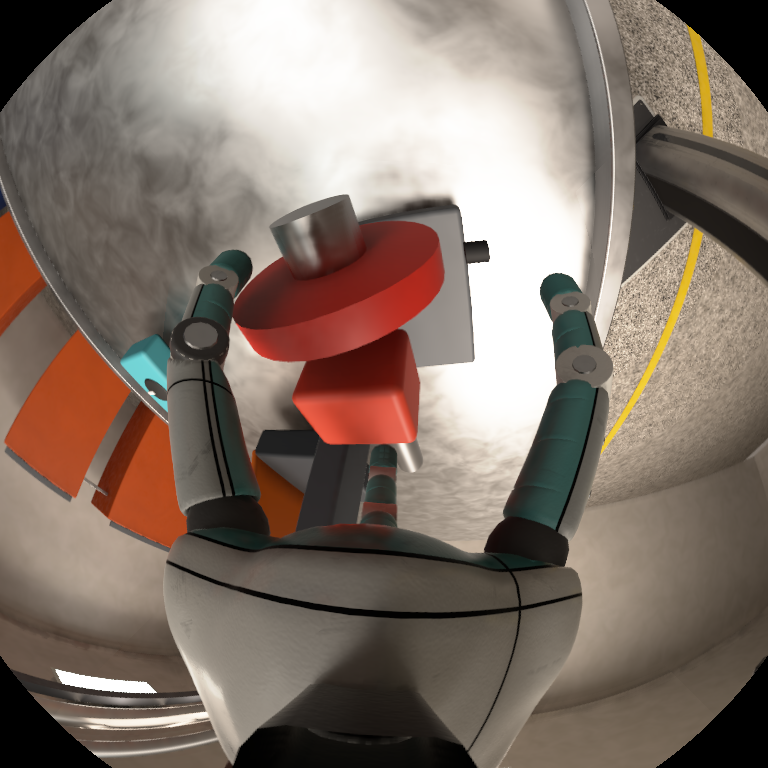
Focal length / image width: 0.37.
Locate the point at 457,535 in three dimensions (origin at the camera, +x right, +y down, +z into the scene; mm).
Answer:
(351, 723, 1190)

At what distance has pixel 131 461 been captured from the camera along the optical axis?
168.4 centimetres

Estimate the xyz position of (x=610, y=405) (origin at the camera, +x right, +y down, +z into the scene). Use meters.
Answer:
(1.633, 0.155, 1.586)

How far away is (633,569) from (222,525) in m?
5.294

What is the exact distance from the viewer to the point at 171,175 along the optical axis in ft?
0.618

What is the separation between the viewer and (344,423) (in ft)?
0.448

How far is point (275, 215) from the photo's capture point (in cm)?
23.6

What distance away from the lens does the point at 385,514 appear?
0.418 ft

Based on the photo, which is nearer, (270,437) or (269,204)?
(269,204)

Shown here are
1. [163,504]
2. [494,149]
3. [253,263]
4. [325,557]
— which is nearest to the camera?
[325,557]

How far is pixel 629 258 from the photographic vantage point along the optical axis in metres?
0.654

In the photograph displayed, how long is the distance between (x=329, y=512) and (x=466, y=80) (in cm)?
34.6

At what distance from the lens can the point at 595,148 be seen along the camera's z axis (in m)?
0.134

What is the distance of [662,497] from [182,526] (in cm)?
682.7

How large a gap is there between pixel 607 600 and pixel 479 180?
505.5 cm

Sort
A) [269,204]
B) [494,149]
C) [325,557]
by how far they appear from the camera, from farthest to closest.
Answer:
[269,204], [494,149], [325,557]

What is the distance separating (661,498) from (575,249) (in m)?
5.659

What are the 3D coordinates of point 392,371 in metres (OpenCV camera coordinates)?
(0.004, -0.005, 0.122)

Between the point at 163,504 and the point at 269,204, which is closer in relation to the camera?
the point at 269,204

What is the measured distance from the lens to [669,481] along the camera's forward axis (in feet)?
8.749

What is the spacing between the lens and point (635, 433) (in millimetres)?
1805

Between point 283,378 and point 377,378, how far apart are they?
13.74 inches

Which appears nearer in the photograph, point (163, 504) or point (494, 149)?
point (494, 149)
